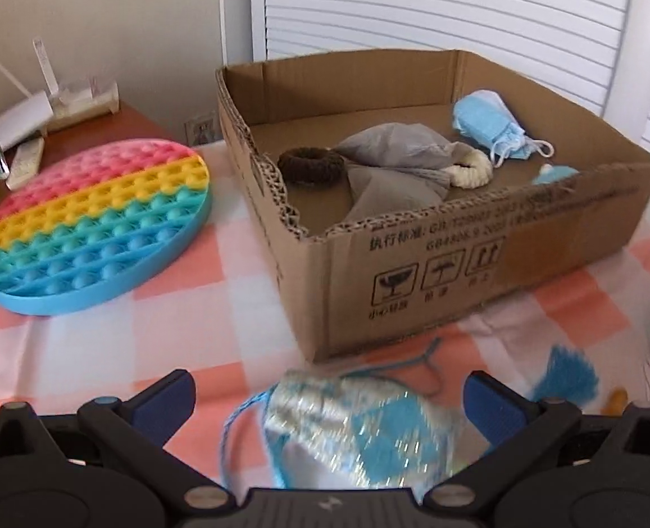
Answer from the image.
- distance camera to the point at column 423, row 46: 55 cm
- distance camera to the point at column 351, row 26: 63 cm
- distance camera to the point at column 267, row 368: 19 cm
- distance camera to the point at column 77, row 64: 63 cm
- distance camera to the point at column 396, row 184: 23 cm
